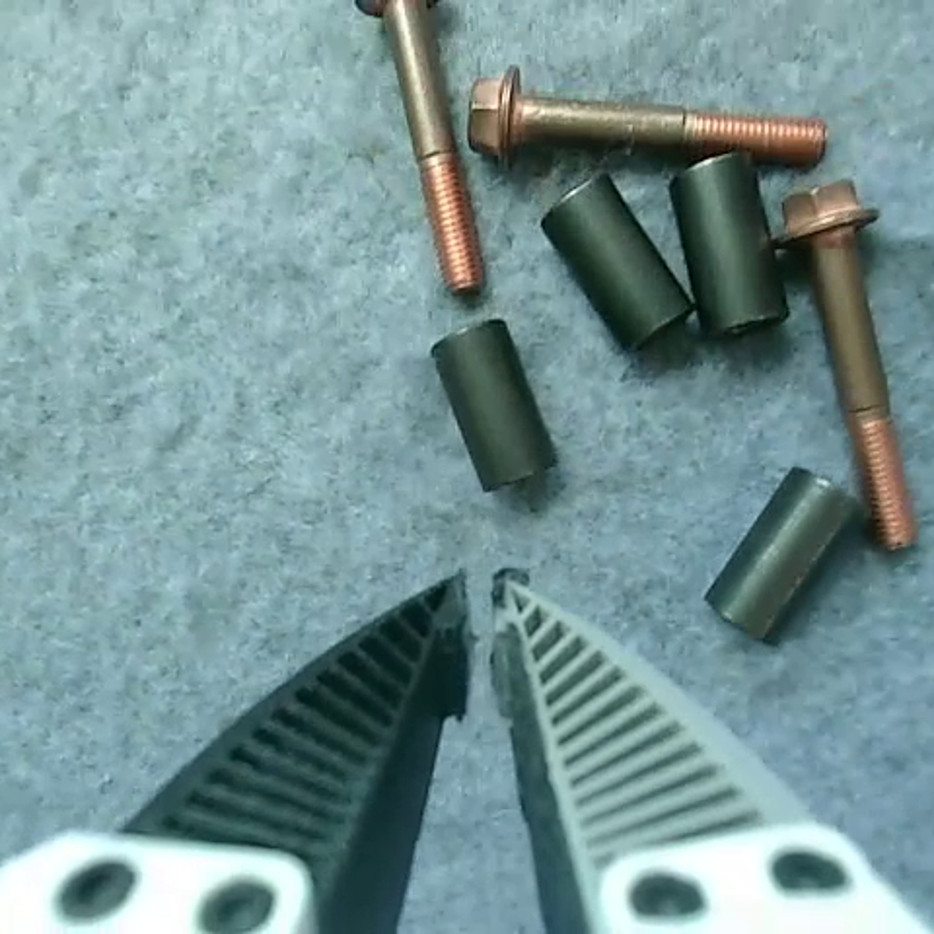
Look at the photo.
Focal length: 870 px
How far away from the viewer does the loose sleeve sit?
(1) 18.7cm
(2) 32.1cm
1

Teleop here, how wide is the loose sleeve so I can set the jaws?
1.8cm

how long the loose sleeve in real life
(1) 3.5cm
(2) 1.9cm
1

